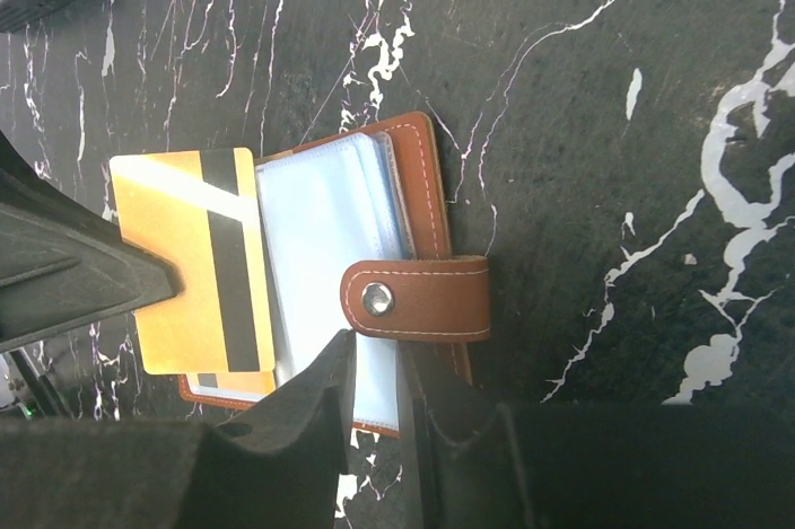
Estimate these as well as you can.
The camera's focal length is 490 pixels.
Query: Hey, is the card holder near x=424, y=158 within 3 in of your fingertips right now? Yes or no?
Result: yes
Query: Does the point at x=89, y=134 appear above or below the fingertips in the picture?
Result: above
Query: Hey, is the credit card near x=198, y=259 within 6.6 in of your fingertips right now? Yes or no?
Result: yes
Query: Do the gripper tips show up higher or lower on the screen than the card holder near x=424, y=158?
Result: lower
